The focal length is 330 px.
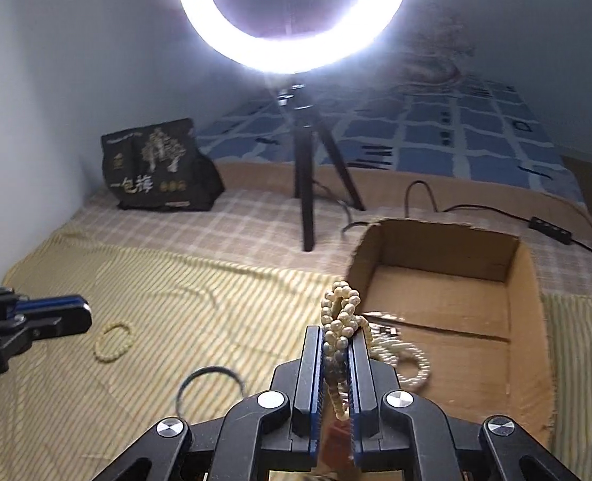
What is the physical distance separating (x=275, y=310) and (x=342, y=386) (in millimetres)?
240

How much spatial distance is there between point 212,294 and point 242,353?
0.090 m

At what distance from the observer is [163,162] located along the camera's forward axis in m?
0.504

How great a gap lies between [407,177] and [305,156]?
21.7 centimetres

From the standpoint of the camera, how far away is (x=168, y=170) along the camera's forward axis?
1.658ft

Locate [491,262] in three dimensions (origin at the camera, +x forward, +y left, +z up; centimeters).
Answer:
(30.4, -20.6, -2.3)

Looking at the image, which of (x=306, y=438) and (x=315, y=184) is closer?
(x=306, y=438)

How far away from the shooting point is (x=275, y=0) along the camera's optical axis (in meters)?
0.285

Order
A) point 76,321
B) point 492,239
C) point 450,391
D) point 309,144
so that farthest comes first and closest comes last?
point 309,144
point 492,239
point 450,391
point 76,321

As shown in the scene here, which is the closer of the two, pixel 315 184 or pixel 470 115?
pixel 315 184

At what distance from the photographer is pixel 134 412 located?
26.4 centimetres

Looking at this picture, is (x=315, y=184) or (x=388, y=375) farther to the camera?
(x=315, y=184)

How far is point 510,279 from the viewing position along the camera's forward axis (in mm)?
292

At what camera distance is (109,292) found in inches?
15.89

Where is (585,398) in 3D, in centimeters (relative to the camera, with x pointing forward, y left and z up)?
(18.3, -25.8, -14.4)

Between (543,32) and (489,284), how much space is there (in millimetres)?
1428

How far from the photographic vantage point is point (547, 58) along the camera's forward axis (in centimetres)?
97.6

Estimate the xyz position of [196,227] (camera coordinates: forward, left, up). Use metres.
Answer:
(0.490, 0.153, 0.021)

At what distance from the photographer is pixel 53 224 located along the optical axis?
0.566m

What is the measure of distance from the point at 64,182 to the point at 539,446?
791 mm

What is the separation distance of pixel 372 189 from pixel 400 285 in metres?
0.214

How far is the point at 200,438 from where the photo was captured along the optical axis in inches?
2.62

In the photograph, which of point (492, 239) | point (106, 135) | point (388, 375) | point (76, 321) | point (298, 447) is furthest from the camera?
point (106, 135)
